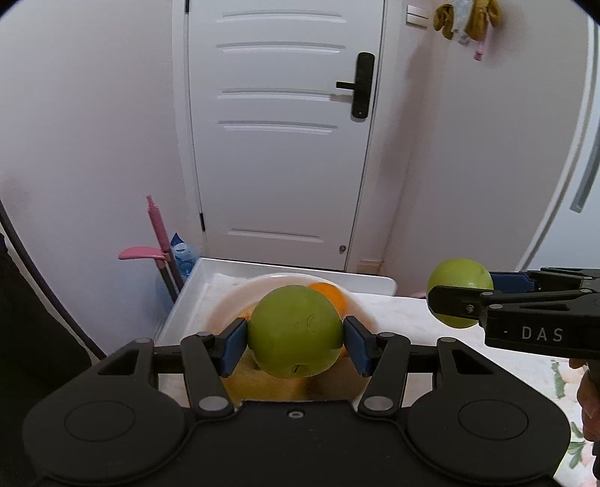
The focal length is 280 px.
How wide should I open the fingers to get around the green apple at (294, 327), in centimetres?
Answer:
About 5 centimeters.
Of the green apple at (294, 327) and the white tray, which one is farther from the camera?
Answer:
The white tray.
